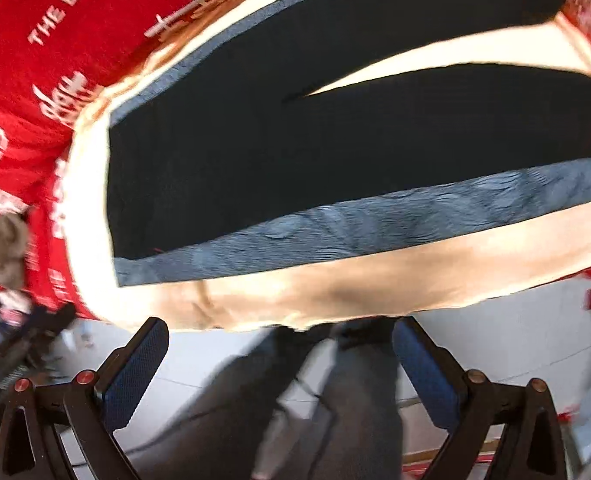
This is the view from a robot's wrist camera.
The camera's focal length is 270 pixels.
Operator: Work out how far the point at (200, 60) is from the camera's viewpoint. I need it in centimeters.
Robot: That's 32.7 centimeters.
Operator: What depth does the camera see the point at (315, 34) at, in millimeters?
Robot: Roughly 247 millimeters from the viewpoint.
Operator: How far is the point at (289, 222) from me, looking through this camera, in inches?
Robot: Roughly 10.6 inches.
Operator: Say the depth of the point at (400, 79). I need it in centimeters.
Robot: Roughly 21.7 centimeters from the viewpoint.
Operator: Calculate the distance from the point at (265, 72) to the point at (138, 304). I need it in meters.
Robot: Somewhere around 0.423 meters.
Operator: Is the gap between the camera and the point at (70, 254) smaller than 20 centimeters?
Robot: no
